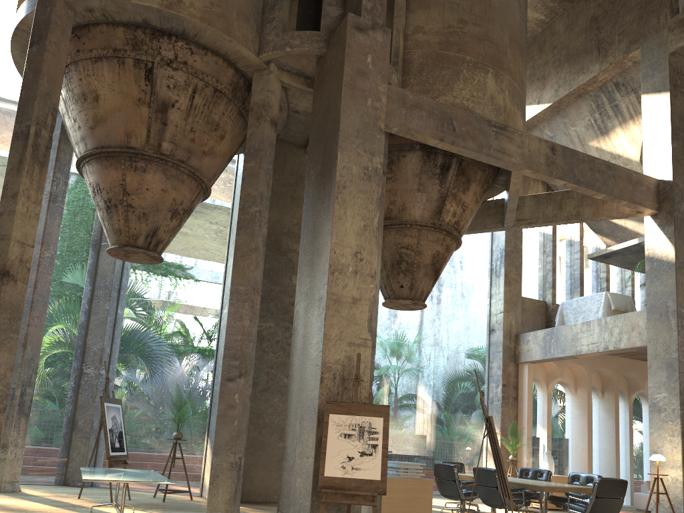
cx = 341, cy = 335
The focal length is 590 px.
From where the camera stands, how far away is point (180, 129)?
8.31 meters

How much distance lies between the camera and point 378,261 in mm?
8928

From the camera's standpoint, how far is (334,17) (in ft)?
26.6

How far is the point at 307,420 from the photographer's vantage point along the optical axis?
267 inches

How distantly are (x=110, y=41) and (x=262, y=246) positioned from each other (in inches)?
131

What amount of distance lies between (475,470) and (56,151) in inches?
339

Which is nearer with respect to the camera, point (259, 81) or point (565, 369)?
point (259, 81)

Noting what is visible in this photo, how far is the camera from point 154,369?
4004 centimetres

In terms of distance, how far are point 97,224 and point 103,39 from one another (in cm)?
3191

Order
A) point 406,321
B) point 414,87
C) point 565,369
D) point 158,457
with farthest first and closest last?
point 406,321, point 158,457, point 565,369, point 414,87

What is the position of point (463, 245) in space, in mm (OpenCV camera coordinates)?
(12415, -9207, 59784)

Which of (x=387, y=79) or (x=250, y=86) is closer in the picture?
(x=387, y=79)

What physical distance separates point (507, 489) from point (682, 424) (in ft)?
16.7

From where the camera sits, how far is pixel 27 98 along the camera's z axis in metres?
7.11

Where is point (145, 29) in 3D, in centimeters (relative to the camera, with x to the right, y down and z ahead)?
(-261, -407, 779)

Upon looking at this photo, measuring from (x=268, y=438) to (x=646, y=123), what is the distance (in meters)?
9.37

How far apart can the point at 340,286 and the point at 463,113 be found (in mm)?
4144

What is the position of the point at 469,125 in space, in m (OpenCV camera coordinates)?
(2.00, -3.30, 9.20)

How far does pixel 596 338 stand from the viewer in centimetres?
1227

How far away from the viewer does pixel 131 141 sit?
8.16 metres

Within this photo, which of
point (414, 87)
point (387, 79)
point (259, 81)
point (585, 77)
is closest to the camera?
point (387, 79)

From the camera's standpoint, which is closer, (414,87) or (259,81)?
(259,81)

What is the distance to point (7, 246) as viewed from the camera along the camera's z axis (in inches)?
265
